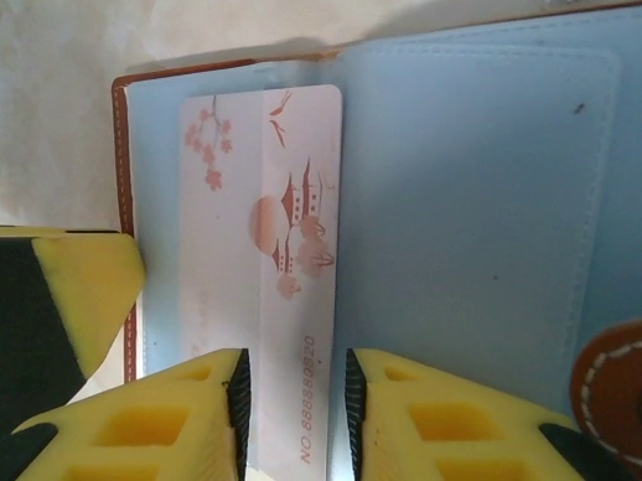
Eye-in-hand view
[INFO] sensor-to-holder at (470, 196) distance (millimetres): 84
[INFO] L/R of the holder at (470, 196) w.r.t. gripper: right
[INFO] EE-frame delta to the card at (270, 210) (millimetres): 6 to the left, 20 up, 28 forward
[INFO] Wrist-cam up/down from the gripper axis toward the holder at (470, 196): up
